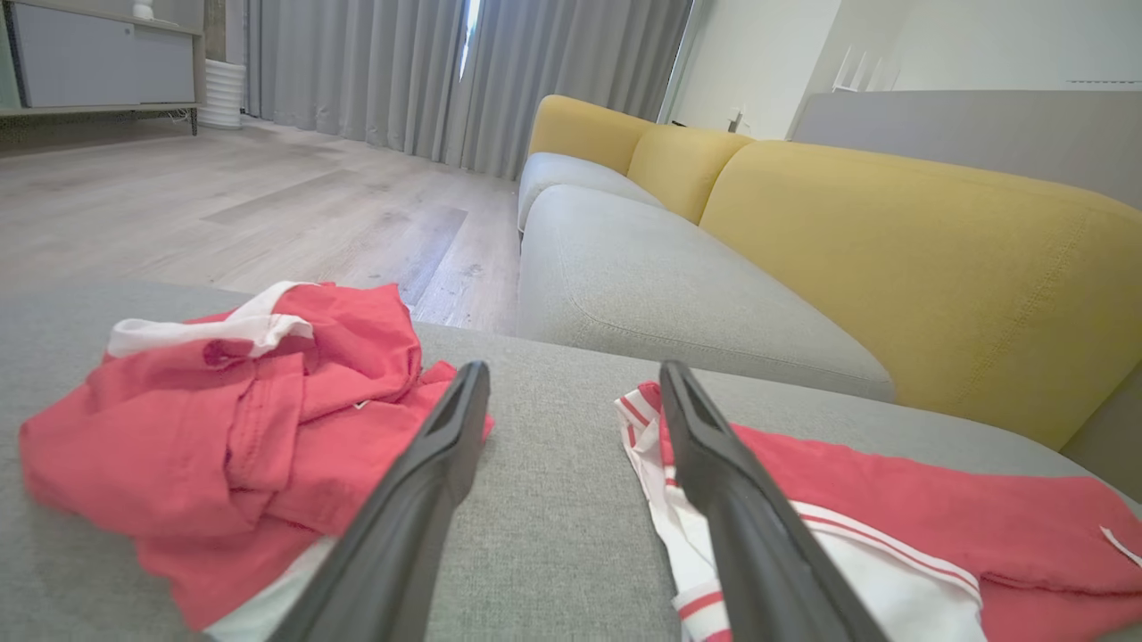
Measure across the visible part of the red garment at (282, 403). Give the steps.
True size ≈ 14.2 cm
Edge pixels: (106, 529), (407, 316)
Size in pixels = √((407 − 106)² + (529 − 316)²) = 369 px
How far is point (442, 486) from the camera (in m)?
0.074
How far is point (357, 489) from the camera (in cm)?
14.9
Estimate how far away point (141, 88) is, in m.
1.745
